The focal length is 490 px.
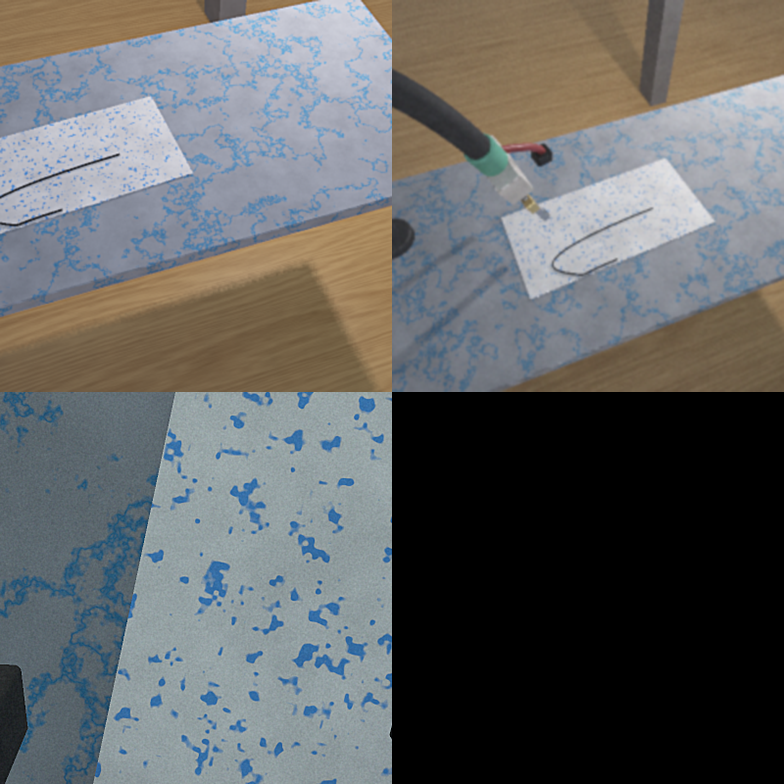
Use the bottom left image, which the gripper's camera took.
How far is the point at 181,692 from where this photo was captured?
0.549 feet

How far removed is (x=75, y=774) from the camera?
174 mm

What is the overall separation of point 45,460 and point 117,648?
0.069 m

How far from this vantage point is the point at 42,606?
171 mm

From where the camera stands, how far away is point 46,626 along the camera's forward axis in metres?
0.171

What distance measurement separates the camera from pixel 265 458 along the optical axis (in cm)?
16.0

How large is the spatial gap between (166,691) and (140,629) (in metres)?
0.023

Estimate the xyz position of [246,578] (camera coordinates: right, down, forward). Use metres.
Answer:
(0.017, -0.003, 0.163)

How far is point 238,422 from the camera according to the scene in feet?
0.525

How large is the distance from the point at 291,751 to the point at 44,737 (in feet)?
0.287

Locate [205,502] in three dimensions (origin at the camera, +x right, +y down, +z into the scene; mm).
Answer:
(3, -28, 163)

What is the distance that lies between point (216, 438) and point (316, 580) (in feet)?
0.186

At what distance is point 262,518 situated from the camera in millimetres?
162

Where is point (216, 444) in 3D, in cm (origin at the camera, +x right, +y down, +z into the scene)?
(0.6, -4.7, 16.1)

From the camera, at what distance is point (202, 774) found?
16.9 cm

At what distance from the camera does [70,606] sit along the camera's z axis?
6.70 inches
